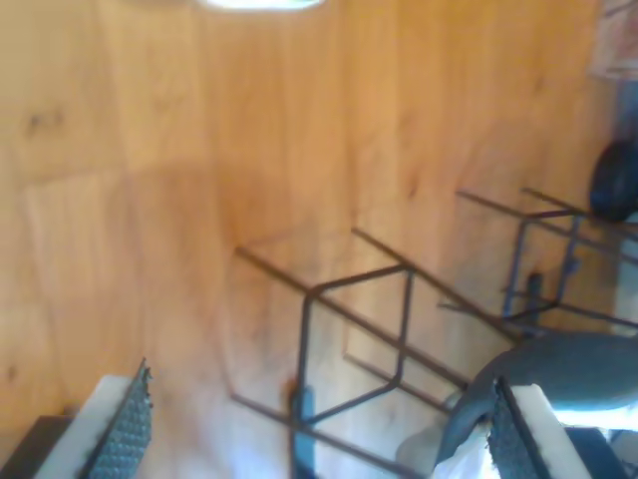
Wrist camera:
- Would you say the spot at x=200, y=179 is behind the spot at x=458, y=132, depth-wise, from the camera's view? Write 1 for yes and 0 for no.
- 0
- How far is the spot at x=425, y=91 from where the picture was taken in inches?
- The depth is 21.6 inches.
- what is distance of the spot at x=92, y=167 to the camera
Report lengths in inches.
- Approximately 14.2 inches.
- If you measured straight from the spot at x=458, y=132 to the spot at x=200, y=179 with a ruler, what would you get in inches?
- About 11.4 inches apart.
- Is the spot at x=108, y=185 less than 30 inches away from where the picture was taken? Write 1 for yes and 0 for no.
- 1
